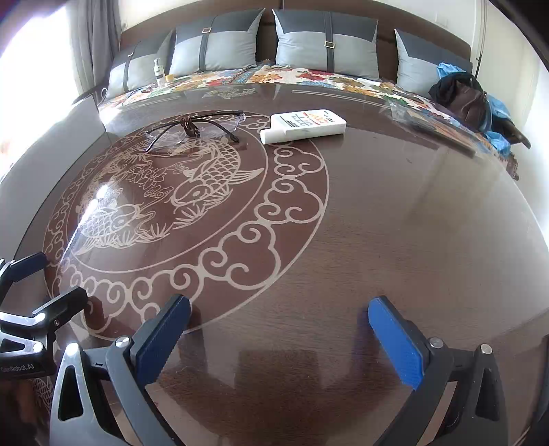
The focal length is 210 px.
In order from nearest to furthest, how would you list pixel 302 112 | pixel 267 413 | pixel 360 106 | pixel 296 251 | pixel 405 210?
pixel 267 413, pixel 296 251, pixel 405 210, pixel 302 112, pixel 360 106

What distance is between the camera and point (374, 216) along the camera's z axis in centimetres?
15.1

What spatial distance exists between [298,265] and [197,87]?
2.776 ft

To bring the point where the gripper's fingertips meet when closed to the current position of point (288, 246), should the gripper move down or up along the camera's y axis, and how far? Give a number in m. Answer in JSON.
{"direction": "up", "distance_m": 0.029}

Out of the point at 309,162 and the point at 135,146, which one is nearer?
the point at 309,162

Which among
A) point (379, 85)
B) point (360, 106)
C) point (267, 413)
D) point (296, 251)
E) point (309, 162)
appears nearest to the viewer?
point (267, 413)

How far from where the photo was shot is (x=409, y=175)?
18.6 cm

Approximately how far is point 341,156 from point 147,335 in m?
0.214

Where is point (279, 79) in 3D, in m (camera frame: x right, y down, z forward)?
(0.006, -0.598, 0.649)

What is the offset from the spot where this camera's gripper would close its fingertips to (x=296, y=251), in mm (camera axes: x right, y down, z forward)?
(11, -26, 4)

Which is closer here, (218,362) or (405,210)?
(218,362)

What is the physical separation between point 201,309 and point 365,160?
0.200 meters

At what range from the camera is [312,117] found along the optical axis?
0.729ft

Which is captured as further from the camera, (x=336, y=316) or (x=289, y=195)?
(x=289, y=195)

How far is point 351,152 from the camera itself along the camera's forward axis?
204mm

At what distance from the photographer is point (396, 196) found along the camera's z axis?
6.51 inches

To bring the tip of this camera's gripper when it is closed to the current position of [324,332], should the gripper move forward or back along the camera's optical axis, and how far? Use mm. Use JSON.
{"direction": "back", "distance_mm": 26}

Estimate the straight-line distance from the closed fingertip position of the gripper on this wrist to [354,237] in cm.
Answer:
6.3

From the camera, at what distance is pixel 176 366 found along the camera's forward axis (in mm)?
89

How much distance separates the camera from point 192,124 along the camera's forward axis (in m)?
0.211

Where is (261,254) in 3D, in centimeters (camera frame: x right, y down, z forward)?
(-1.0, 1.2, 13.2)

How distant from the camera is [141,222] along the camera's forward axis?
0.486 feet

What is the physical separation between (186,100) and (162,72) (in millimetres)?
780

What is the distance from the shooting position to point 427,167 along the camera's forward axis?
0.655 feet

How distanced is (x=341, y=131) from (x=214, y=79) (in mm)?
818

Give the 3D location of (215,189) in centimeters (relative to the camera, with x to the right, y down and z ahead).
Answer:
(-5.2, -3.8, 16.8)

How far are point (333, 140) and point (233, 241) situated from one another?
16.5cm
